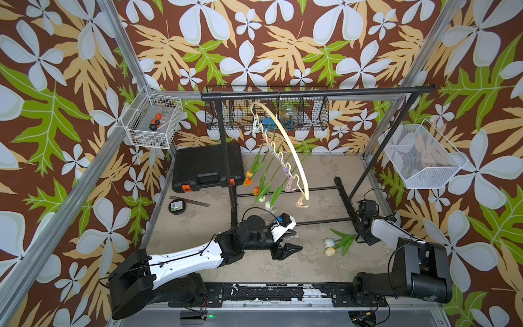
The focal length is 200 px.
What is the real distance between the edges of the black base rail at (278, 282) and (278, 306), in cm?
7.7
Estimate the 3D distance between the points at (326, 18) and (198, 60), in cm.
52.4
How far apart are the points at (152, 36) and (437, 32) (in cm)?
108.2
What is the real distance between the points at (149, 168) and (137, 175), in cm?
10.6
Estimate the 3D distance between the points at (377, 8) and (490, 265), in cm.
89.7
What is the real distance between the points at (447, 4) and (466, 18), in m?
0.086
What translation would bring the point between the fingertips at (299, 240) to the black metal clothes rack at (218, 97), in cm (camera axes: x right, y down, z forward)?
-23.8, -42.1, -18.2
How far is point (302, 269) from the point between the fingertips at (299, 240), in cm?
22.4
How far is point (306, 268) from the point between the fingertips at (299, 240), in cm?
22.5
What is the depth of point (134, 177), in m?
0.871
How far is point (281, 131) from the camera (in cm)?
54.6
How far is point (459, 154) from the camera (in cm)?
66.5
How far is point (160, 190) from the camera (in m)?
1.118
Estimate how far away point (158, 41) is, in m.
0.789
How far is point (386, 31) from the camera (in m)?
0.767
